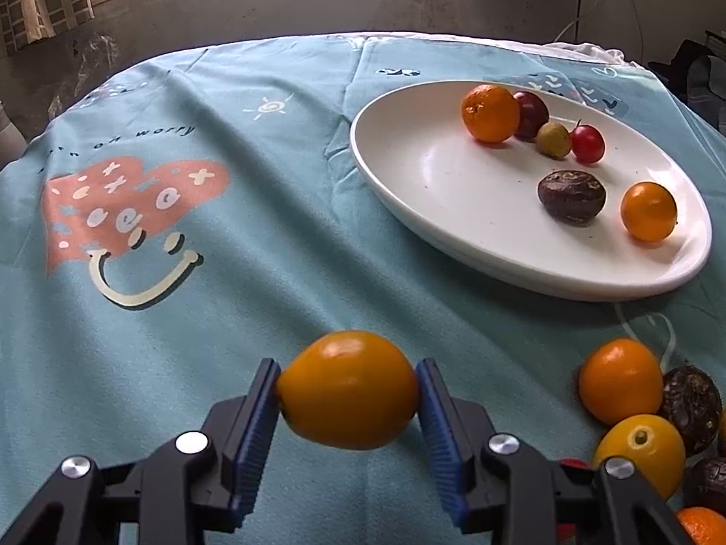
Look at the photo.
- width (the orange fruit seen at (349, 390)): 3.7 centimeters
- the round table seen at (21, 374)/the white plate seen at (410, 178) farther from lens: the white plate
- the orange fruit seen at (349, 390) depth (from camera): 10.1 centimeters
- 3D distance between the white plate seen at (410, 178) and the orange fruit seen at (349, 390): 17.8 centimeters
